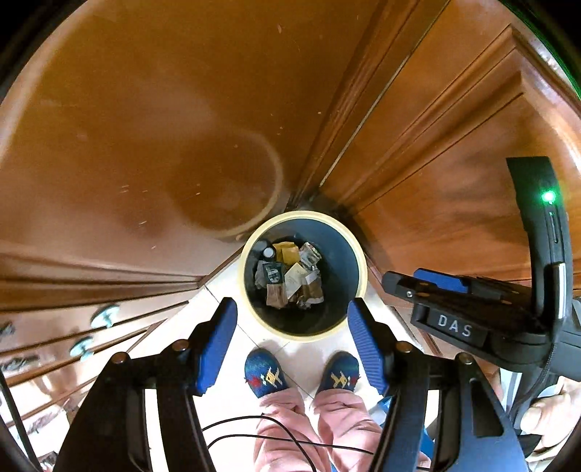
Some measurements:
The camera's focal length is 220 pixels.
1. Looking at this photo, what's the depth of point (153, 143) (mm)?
about 79 millimetres
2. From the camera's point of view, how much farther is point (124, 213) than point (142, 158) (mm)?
about 20 millimetres
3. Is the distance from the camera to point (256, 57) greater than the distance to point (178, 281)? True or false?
false
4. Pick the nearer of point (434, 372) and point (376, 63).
point (434, 372)
